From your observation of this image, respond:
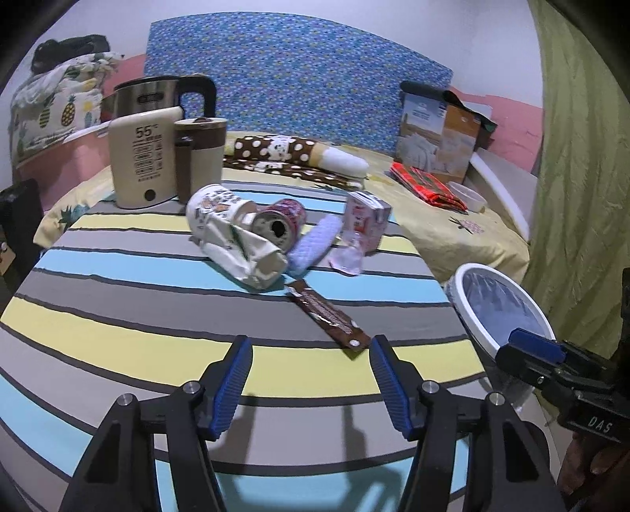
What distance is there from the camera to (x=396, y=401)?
0.08 meters

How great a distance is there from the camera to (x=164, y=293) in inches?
8.08

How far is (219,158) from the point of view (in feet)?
1.07

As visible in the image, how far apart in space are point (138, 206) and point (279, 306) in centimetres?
30.7

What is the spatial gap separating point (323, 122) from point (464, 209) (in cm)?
94.2

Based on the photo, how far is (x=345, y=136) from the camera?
1.32 m

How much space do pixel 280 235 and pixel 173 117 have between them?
278mm

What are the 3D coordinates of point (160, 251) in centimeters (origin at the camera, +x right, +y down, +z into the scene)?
(-18.3, -3.0, 25.0)

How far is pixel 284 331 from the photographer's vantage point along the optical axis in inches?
8.02

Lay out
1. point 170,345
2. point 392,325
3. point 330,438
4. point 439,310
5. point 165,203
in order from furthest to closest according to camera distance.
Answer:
point 165,203 > point 439,310 > point 392,325 > point 170,345 > point 330,438

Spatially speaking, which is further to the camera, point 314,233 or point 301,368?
point 314,233

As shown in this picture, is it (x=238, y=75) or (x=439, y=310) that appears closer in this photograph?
(x=439, y=310)

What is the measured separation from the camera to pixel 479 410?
2.44 inches

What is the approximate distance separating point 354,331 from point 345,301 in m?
0.05

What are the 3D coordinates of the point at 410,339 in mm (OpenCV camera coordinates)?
(98, 63, 222)

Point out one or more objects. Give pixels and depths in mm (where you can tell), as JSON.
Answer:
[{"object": "white bin", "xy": [465, 315], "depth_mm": 262}, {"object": "small carton", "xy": [365, 220], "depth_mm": 290}, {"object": "brown snack wrapper", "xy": [326, 312], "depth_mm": 216}, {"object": "clear plastic scrap", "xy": [349, 256]}, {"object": "crushed paper cup", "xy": [232, 236], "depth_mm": 223}, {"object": "kettle", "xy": [157, 98], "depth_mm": 237}]

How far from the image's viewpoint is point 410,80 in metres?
1.07

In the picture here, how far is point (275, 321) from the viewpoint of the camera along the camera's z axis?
0.690 ft
